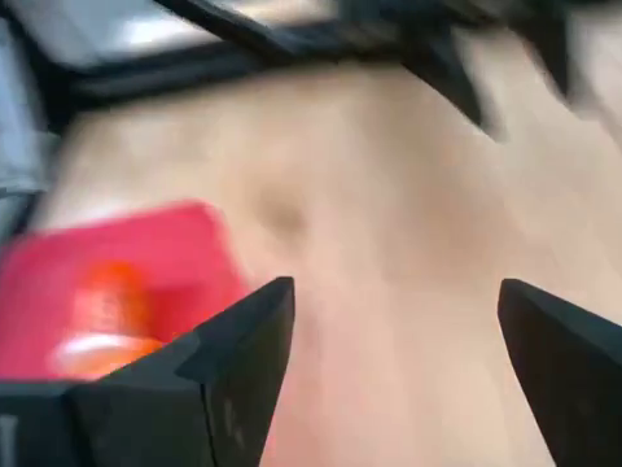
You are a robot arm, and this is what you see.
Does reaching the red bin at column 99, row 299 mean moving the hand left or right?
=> left
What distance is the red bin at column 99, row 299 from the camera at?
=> 25.3 cm
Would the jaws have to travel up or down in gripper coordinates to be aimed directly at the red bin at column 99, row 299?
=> down
